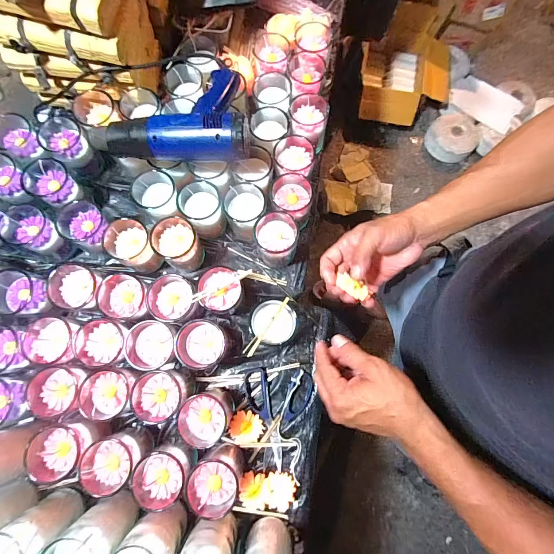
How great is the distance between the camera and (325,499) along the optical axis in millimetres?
1157

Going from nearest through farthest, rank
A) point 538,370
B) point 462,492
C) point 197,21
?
1. point 538,370
2. point 462,492
3. point 197,21

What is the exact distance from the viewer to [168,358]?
0.48 m

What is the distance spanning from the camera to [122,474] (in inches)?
16.95

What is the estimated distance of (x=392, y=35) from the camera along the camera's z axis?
1431 mm

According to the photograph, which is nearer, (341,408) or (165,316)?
(341,408)

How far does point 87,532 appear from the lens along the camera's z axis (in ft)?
1.26

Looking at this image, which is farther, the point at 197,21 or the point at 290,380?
the point at 197,21

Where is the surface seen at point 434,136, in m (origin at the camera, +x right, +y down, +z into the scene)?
(0.712, -0.638, 1.401)

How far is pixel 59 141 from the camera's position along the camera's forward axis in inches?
20.98

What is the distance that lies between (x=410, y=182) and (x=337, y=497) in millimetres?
1334

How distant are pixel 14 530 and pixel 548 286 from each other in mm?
635

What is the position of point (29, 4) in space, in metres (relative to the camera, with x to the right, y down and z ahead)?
(-0.348, -0.383, 0.434)

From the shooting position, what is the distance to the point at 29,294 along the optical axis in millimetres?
489

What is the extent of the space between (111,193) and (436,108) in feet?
4.77

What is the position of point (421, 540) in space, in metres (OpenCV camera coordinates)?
(0.498, 0.911, 1.067)

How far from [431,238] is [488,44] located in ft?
5.89

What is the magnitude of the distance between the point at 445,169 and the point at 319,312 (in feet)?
4.06

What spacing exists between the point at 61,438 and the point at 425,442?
1.569ft

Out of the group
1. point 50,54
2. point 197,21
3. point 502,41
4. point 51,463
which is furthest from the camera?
point 502,41

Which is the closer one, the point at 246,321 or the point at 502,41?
the point at 246,321

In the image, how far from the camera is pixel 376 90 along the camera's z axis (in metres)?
1.32

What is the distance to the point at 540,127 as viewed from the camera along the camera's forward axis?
343 mm
